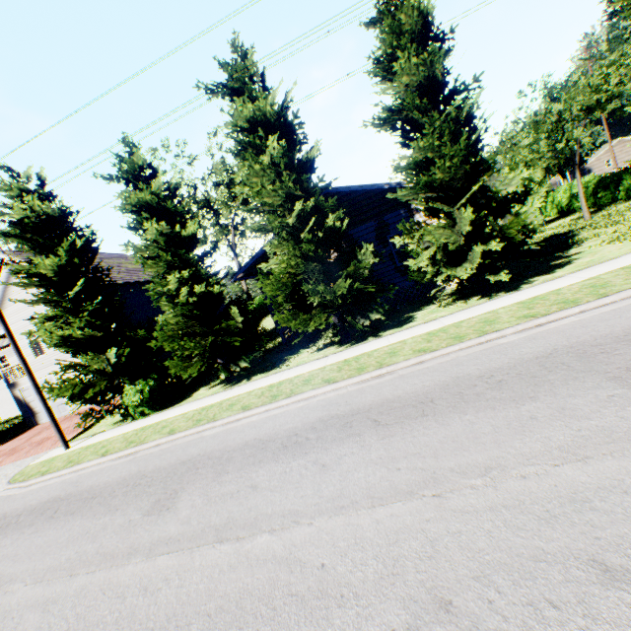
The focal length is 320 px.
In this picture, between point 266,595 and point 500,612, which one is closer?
point 500,612

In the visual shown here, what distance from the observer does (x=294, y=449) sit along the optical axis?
6078 mm

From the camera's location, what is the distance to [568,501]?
9.96ft

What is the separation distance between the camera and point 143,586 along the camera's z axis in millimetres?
4109

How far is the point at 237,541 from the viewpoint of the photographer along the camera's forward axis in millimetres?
4234

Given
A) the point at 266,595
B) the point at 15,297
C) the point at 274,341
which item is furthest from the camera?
the point at 15,297

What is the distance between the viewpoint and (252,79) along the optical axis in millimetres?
11750

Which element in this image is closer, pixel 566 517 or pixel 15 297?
pixel 566 517

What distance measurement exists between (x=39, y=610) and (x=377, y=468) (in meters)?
5.12

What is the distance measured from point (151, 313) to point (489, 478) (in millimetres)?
24448

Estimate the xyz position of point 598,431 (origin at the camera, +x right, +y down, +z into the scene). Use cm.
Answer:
(333, 136, 370)

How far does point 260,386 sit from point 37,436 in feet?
57.1

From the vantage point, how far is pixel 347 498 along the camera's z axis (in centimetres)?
423

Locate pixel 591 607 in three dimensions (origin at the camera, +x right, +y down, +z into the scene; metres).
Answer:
(1.95, 2.07, 2.24)

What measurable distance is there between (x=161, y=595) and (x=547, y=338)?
25.4 ft

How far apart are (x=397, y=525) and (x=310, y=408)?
4354 millimetres

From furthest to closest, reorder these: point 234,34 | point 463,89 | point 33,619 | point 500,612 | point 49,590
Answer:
point 234,34
point 463,89
point 49,590
point 33,619
point 500,612

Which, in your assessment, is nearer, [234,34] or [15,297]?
[234,34]

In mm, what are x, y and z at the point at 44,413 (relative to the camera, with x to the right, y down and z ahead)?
(-19033, 6899, 22188)

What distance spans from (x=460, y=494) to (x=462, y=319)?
6.85m

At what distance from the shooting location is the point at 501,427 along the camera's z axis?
4422 mm

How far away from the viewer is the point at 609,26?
74.1 m

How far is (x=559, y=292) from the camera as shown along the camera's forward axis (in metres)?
8.61
